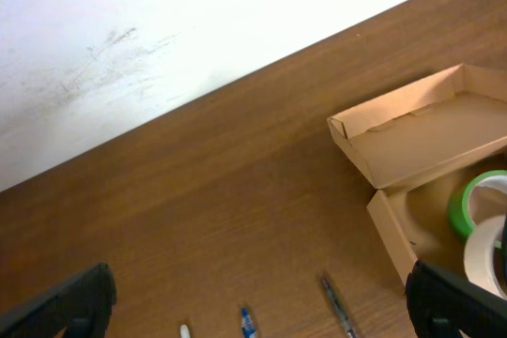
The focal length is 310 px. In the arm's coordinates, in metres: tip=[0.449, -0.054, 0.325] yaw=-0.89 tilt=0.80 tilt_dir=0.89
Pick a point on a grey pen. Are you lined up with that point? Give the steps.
Grey pen: at (340, 311)
Going straight down, the gripper lands at: (316, 274)
Offset right in the picture ≈ 0.029 m
Offset up in the picture ≈ -0.044 m
Picture right, in the arm's axes = (cos(yaw), sin(yaw)) = (cos(-0.89), sin(-0.89)) = (0.629, -0.777)
Picture up, in the arm's axes = (-sin(yaw), cos(yaw)) = (0.777, 0.629)
Move = offset right × picture right + offset up × picture up = 0.029 × (0.629, -0.777) + (-0.044) × (0.777, 0.629) = (-0.016, -0.050) m
New position = tip + move = (0.449, -0.054) + (-0.016, -0.050) = (0.433, -0.104) m
Length of the move = √((-0.016)² + (-0.050)²) = 0.052 m
Lined up (within 0.02 m)? 0.052 ≥ 0.02, so no
